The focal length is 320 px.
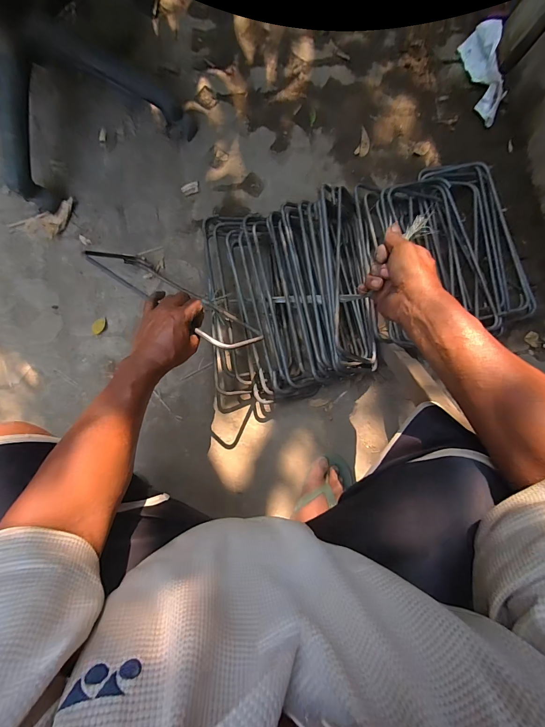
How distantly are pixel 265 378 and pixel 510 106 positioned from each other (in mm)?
841

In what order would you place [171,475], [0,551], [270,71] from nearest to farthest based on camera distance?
1. [0,551]
2. [171,475]
3. [270,71]

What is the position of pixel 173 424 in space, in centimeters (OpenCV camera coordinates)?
(-21.3, 13.2, 69.0)

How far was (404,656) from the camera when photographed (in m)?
0.192

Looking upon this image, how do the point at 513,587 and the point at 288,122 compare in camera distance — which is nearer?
the point at 513,587

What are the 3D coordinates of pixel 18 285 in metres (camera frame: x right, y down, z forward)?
(-0.540, -0.167, 0.682)

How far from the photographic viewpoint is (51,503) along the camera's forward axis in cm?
28.7

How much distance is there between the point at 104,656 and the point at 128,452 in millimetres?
193

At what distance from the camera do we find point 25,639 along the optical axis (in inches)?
7.65

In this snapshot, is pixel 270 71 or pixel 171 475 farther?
pixel 270 71

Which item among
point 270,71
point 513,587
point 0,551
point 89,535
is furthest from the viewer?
point 270,71

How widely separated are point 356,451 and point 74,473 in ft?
1.793

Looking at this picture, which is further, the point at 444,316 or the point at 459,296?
the point at 459,296

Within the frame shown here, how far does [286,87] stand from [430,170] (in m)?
0.381

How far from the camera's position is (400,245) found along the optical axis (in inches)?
15.38

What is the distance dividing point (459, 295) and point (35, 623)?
0.807m

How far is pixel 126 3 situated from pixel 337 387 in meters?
0.992

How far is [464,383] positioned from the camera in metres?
0.331

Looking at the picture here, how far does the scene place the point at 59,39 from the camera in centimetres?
65.3

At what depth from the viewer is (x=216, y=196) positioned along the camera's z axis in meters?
0.724

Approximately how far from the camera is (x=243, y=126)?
729 mm

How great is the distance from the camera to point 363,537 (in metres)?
0.383

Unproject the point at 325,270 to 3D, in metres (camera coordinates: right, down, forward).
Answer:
(0.100, -0.177, 0.607)
